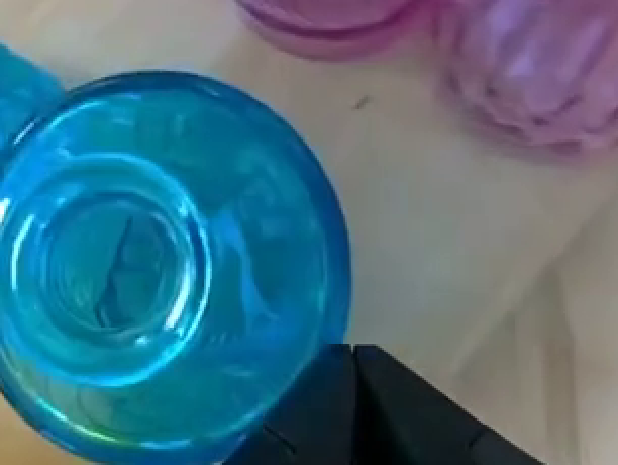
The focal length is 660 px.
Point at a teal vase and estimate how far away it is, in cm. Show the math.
Pixel: (156, 259)
Endpoints: (15, 407), (289, 127)
Size in pixels = √((289 - 15)² + (407 - 127)²) = 392 px
Actual size ≈ 6.9 cm
Distance = focal length × actual size / size in pixels = 660 × 6.9 / 392 = 11.6 cm
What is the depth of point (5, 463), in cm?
19.4
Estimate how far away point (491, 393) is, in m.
0.223
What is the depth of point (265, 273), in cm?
11.8
